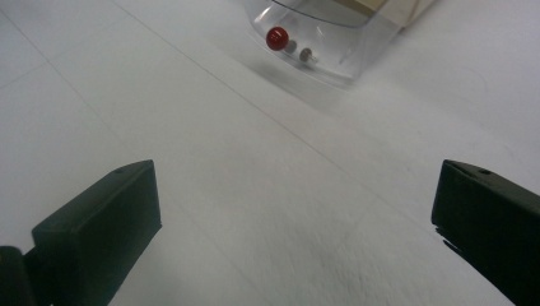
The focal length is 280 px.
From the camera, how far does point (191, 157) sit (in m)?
0.200

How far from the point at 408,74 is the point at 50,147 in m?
0.290

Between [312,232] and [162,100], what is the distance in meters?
0.160

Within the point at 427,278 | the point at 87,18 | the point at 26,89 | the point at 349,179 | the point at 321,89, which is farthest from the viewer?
the point at 87,18

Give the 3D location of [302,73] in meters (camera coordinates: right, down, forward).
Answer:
(0.028, -0.068, 0.232)

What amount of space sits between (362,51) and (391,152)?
96 millimetres

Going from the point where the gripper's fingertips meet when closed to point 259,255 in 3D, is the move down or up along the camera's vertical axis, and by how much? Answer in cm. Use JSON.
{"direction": "down", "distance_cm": 5.2}

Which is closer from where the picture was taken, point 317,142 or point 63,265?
point 63,265

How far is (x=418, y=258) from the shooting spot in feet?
0.516

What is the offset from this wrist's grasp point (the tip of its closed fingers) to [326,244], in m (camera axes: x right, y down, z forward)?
(0.025, 0.046, 0.052)

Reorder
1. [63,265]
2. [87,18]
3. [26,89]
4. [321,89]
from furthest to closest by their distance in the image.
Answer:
1. [87,18]
2. [26,89]
3. [321,89]
4. [63,265]

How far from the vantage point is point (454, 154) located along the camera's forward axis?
0.188 metres

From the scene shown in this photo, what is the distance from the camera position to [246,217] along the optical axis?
176mm

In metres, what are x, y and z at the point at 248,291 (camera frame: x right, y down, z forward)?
(-0.011, 0.077, 0.155)

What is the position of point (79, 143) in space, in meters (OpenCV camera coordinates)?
(-0.147, -0.008, 0.214)

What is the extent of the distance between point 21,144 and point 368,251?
0.268m

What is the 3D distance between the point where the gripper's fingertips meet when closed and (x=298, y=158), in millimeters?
82

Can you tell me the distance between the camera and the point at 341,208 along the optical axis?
17.4 centimetres

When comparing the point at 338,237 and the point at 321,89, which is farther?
the point at 321,89

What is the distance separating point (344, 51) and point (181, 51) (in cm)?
14.8

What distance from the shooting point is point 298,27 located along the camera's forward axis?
0.255 m

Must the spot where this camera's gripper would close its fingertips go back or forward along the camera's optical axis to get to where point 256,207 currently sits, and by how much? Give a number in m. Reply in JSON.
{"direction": "forward", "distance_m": 0.067}

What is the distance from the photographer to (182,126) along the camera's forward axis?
21.4 centimetres

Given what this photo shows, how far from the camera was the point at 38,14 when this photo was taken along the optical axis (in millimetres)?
300

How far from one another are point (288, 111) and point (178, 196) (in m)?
0.102

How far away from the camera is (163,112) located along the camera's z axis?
0.223 meters

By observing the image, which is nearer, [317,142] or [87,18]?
[317,142]
